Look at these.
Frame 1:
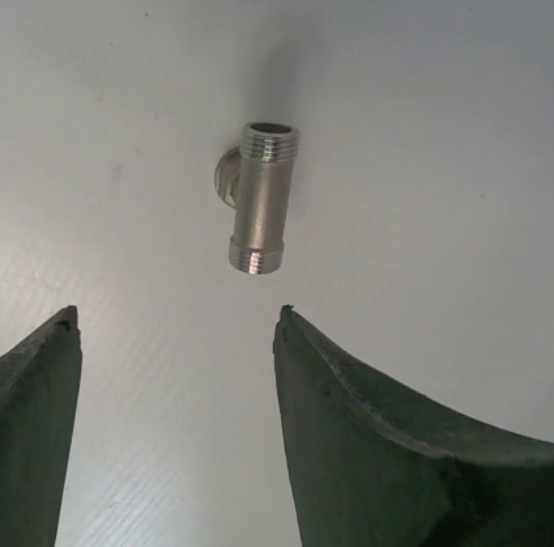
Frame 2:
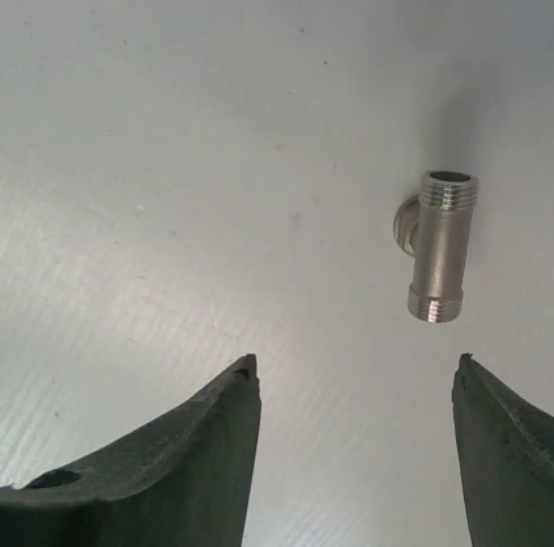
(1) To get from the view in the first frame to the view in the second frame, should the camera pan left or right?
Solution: Left
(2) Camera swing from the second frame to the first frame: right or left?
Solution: Right
